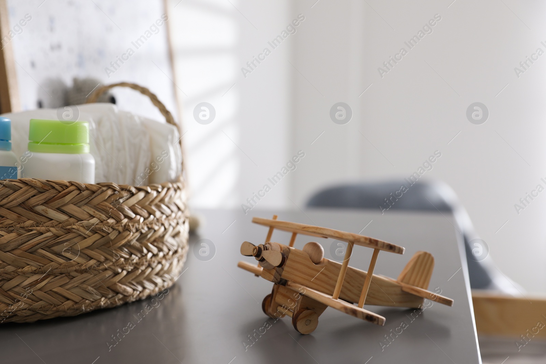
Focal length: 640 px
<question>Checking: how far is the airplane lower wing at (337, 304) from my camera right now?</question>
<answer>53.1 cm</answer>
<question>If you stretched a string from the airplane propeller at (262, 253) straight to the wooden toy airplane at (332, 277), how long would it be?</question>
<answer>6.7 cm</answer>
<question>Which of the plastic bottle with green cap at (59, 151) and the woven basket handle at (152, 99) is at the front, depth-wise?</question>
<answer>the plastic bottle with green cap</answer>
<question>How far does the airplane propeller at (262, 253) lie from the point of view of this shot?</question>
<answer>57.0 cm</answer>
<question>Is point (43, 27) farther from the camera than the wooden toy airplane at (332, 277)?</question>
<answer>yes</answer>
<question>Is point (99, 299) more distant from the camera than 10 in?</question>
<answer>yes</answer>
